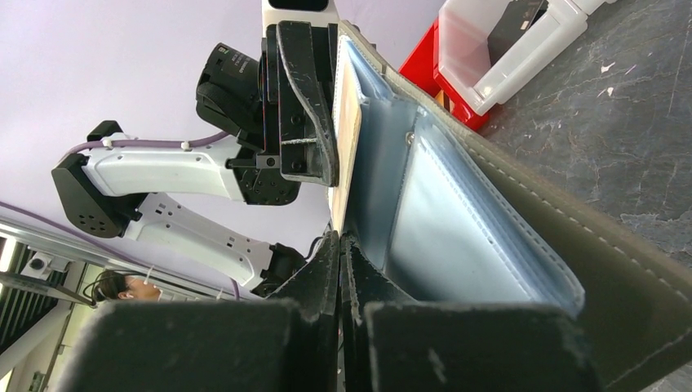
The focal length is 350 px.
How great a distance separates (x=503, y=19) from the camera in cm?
43.3

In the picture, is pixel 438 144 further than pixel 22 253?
No

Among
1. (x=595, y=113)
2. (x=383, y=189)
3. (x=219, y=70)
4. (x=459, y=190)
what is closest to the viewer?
(x=459, y=190)

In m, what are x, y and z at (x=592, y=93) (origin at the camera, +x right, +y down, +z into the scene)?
(0.196, -0.082, 0.277)

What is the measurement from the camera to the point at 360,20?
76.9 centimetres

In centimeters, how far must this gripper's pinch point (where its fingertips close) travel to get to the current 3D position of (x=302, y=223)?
75.4

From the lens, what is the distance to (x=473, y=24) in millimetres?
456

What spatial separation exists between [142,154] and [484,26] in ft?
1.45

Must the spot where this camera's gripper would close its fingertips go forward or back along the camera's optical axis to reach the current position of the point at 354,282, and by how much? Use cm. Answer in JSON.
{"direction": "back", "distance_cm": 6.0}

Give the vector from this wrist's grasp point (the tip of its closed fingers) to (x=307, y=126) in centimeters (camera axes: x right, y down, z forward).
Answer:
(-2.2, -6.2, 7.7)

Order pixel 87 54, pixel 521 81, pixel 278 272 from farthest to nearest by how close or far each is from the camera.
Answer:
pixel 87 54, pixel 278 272, pixel 521 81

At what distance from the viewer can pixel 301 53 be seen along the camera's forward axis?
0.22 meters

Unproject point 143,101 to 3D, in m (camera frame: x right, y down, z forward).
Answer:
(-0.429, -0.204, 0.748)

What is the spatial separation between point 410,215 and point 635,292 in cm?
6.3

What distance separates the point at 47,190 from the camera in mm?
764

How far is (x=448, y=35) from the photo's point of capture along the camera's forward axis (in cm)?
42.0

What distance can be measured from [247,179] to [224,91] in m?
0.09

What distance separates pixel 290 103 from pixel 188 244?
13.26 inches

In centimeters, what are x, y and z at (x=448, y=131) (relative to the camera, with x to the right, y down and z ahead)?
(2.9, -1.9, 10.0)

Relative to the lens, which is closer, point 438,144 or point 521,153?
point 438,144

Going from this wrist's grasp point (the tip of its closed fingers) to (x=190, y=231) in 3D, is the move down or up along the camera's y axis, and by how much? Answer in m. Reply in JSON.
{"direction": "down", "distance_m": 0.030}

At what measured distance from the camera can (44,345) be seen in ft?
9.06

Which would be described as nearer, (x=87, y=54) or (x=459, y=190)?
(x=459, y=190)

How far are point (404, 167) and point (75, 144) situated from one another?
2.864ft

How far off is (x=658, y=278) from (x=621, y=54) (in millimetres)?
282

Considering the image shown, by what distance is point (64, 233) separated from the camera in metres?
0.79

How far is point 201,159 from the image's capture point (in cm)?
37.0
